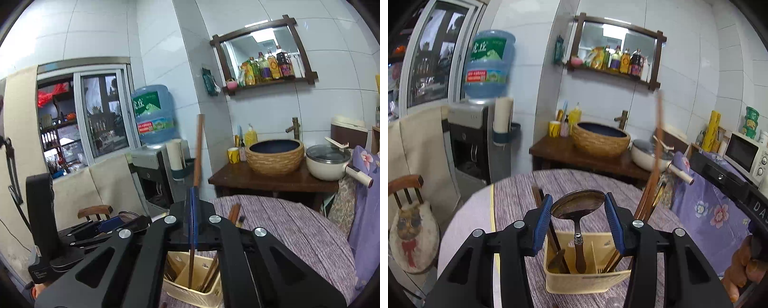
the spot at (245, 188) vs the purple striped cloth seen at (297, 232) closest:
the purple striped cloth seen at (297, 232)
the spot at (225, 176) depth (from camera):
35.0 inches
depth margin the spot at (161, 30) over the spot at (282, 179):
7.3 inches
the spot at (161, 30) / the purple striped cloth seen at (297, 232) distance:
57.3 inches
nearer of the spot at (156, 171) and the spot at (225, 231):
the spot at (225, 231)
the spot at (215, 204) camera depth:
23.9 inches
